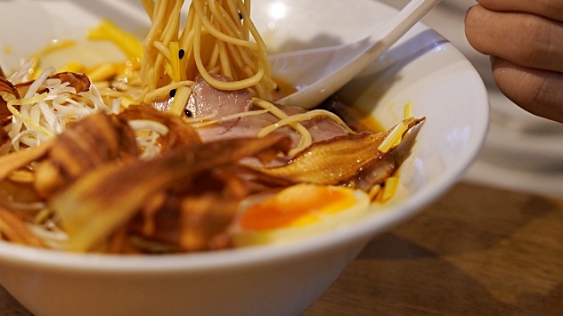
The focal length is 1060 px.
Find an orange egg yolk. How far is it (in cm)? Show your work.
Pixel: (295, 206)
Edges: (239, 221), (350, 192)
Apparent size = √((350 - 239)² + (221 - 192)²) = 115 px
Real size ≈ 3.8 cm
Distance = focal length × real size / apparent size = 1060 × 3.8 / 115 = 35.0 cm
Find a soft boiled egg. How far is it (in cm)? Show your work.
Pixel: (297, 214)
Edges: (232, 228), (367, 196)
Apparent size = √((367 - 232)² + (228 - 196)²) = 139 px
Real size ≈ 4.5 cm
Distance = focal length × real size / apparent size = 1060 × 4.5 / 139 = 34.3 cm
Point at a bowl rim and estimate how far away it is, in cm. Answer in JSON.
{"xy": [172, 259], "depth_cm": 30.1}
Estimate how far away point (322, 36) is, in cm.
49.4
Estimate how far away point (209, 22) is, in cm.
45.7
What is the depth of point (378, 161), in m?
0.394
